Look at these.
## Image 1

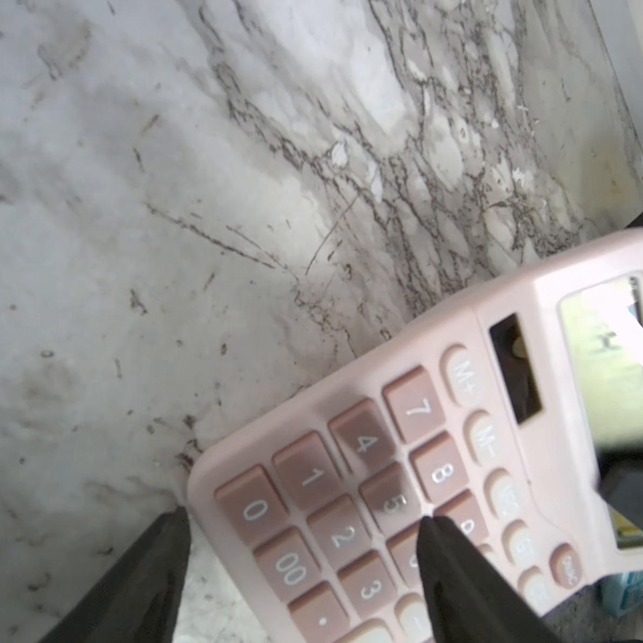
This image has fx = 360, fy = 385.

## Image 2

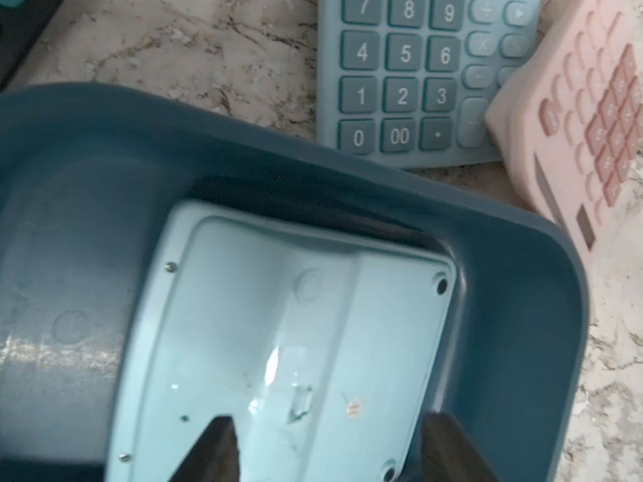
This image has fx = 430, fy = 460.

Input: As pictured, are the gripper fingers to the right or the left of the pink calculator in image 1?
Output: Left
